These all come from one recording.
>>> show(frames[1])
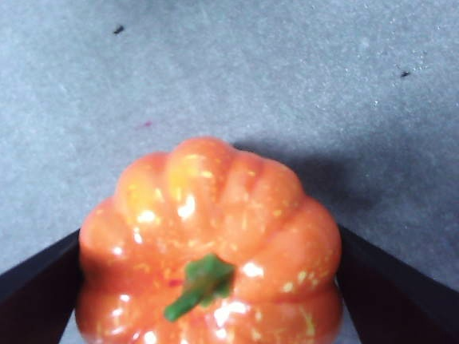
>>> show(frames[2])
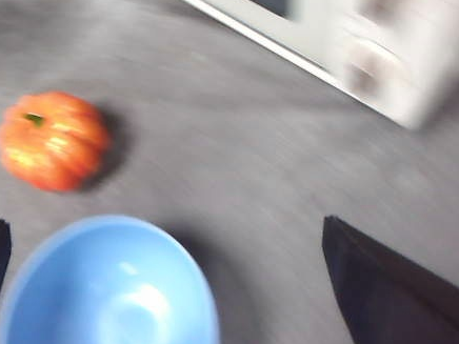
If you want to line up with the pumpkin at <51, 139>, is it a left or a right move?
Left.
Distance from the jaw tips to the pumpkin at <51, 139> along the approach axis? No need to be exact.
235 millimeters.
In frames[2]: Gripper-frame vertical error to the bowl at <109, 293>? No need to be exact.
Down: 174 millimeters.
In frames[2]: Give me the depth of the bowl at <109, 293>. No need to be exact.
350 millimeters.
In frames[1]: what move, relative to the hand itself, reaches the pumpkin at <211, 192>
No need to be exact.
Left: 1 millimeter, up: 27 millimeters and back: 19 millimeters.
